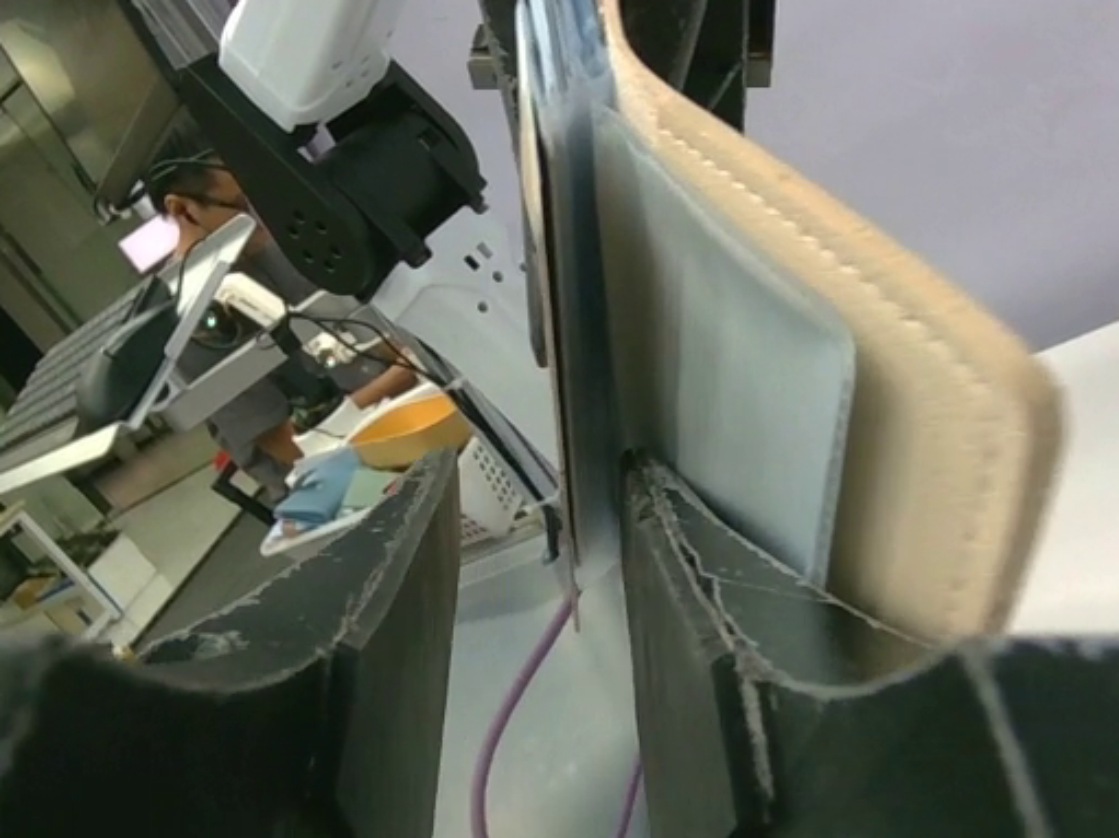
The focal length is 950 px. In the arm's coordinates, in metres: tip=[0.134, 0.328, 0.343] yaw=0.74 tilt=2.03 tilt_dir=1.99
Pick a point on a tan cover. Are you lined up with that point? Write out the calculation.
Tan cover: at (958, 421)
Where the gripper would land if lowered vertically: below the picture
Error right in the picture ≈ 0.049 m
Error up in the picture ≈ -0.061 m, ignoring height (the point only appears above the landing spot because of the viewpoint)
Picture right, in the arm's axes = (cos(yaw), sin(yaw)) = (cos(0.74), sin(0.74)) = (0.738, 0.674)
Picture up, in the arm's axes = (-sin(yaw), cos(yaw)) = (-0.674, 0.738)
Move = error right * picture right + error up * picture up = 0.049 * (0.738, 0.674) + (-0.061) * (-0.674, 0.738) = (0.077, -0.012) m
Goal = tip + move = (0.134, 0.328) + (0.077, -0.012) = (0.211, 0.316) m
Length of the move = sqrt(0.077^2 + (-0.012)^2) = 0.078 m
Lined up (within 0.02 m)? 0.078 >= 0.02, so no
